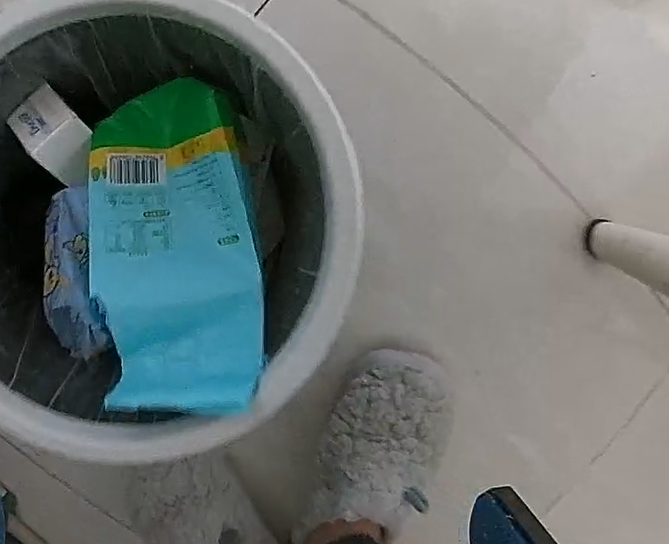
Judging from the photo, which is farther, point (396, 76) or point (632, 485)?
point (632, 485)

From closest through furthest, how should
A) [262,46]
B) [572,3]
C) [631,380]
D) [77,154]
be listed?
[262,46] < [77,154] < [572,3] < [631,380]

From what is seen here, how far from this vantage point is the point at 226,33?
0.802 feet

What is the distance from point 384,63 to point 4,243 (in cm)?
34.6

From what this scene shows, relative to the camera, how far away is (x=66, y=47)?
26.1 cm

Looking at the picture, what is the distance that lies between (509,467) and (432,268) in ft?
0.771

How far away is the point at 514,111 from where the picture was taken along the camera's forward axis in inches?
19.43

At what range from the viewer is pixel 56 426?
0.860ft

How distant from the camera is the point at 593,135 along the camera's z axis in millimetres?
501

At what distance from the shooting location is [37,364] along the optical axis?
0.298 metres

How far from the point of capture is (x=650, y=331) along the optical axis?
1.778ft

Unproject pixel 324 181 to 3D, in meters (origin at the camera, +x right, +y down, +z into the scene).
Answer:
(-0.004, -0.040, 0.252)

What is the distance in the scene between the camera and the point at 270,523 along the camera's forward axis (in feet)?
1.783

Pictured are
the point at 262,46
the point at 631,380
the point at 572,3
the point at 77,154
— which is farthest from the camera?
the point at 631,380

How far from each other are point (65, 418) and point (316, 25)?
38.3 cm

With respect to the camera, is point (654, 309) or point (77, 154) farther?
point (654, 309)

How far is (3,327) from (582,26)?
555mm

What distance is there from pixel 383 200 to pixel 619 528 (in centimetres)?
49.9

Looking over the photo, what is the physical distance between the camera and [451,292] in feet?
1.706

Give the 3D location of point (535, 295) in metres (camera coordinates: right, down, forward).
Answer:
(0.197, 0.019, 0.526)

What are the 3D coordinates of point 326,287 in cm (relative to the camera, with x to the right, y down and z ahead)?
(-0.3, 0.7, 25.7)

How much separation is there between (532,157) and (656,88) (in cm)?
17.2

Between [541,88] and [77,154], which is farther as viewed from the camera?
[541,88]
